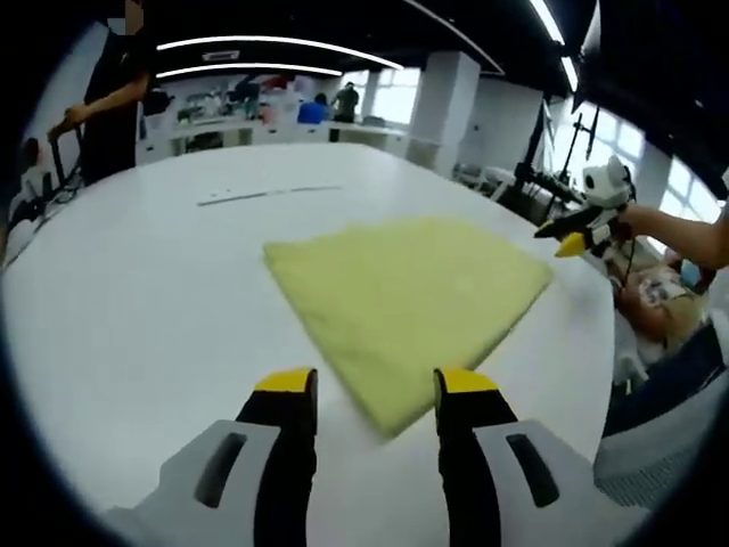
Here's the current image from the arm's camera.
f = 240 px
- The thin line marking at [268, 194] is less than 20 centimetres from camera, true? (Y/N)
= N
